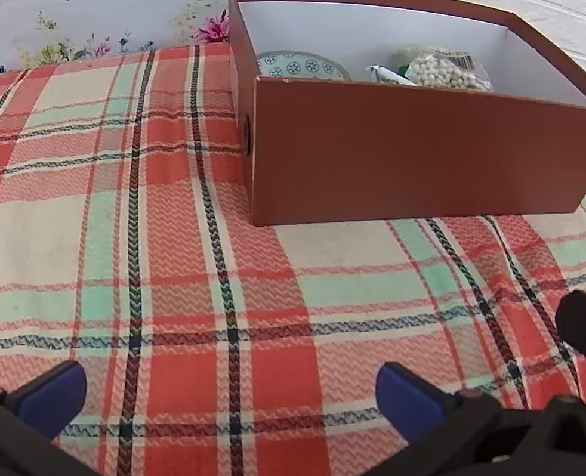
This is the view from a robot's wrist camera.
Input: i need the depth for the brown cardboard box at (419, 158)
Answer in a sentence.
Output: It's roughly 25.6 centimetres from the lens.
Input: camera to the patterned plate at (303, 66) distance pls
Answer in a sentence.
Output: The patterned plate at (303, 66) sits about 36.8 centimetres away.
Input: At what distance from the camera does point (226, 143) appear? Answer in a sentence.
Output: It's 33.3 centimetres away.
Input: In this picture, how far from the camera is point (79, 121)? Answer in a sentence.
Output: That's 34.2 centimetres.
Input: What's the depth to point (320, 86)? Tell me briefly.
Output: Somewhere near 21.0 centimetres.
